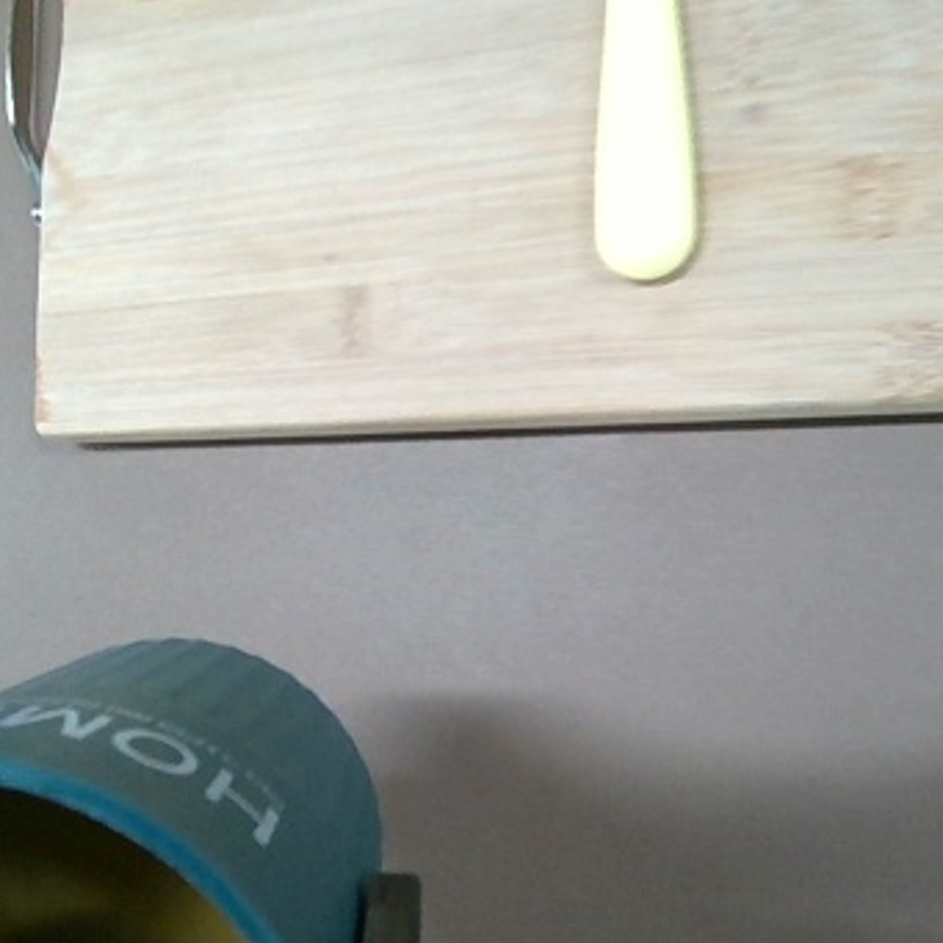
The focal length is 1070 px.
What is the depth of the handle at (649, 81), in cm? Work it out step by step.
Actual size ≈ 2.0 cm
Edges: (601, 81), (687, 81)
Apparent size = 687 − 601 = 86 px
Distance from the camera = focal length × actual size ÷ apparent size = 1070 × 2.0 ÷ 86 = 24.9 cm
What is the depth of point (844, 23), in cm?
24.1
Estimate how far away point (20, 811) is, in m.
0.181
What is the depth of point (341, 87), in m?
0.282
